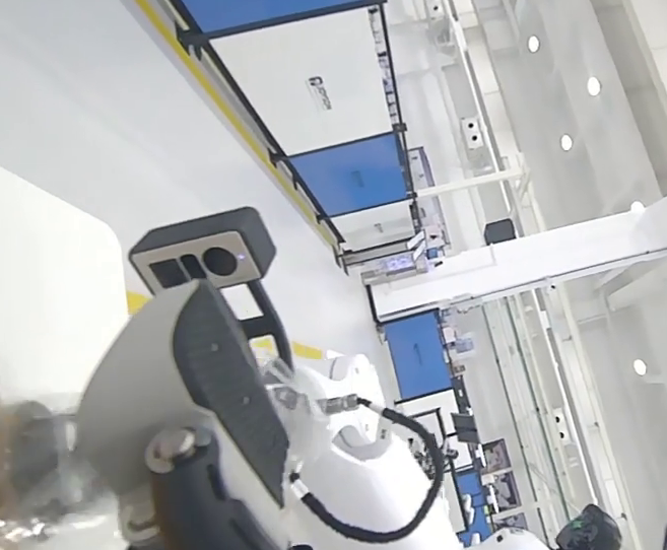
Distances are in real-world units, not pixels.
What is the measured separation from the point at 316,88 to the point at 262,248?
3513 mm

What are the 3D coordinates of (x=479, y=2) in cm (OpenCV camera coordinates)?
(223.5, -436.5, 748.5)

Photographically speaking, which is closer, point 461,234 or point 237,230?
point 237,230

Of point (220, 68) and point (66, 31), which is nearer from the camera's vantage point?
point (66, 31)

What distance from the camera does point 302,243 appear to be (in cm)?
478.0

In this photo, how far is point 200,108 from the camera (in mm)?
3105

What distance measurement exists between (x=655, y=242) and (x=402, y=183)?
2.759 m

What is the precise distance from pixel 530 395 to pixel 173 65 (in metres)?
5.885

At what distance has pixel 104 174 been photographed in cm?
204.2

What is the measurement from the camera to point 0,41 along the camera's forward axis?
1.666 m

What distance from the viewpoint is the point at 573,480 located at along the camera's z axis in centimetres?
606.9

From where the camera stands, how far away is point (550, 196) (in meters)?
6.935

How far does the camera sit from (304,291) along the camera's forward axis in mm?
4423

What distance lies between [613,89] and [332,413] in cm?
671.6

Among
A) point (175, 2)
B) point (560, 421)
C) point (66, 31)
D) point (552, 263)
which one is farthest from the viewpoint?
point (560, 421)

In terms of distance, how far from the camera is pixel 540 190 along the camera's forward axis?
7.000 metres

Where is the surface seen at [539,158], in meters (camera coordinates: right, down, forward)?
(3.093, -1.822, 7.033)

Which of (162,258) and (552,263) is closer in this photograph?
(162,258)

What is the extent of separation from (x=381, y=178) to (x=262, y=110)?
5.152 ft

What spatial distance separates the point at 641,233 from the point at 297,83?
12.092ft

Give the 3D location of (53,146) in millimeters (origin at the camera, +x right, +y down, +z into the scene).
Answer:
(-874, -406, 1800)

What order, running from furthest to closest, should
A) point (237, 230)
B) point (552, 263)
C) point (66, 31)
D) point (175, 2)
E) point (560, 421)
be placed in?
point (560, 421) → point (552, 263) → point (175, 2) → point (66, 31) → point (237, 230)

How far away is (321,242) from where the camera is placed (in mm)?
5688
